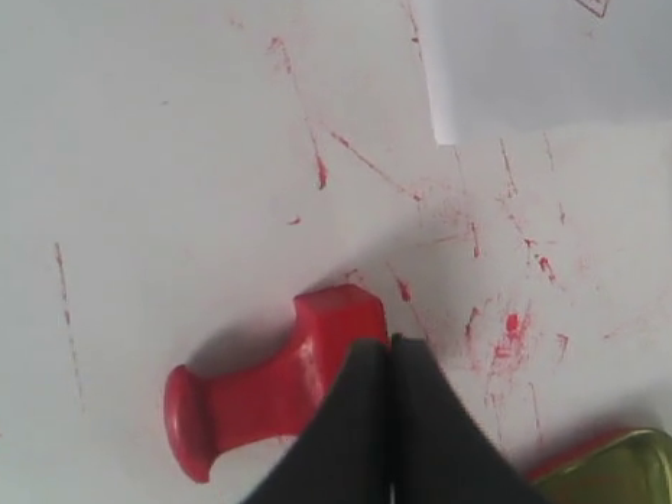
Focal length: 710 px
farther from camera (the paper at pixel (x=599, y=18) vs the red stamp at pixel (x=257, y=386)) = The paper
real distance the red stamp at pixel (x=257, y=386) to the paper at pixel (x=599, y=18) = 156 mm
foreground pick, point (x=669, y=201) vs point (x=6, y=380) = Point (x=6, y=380)
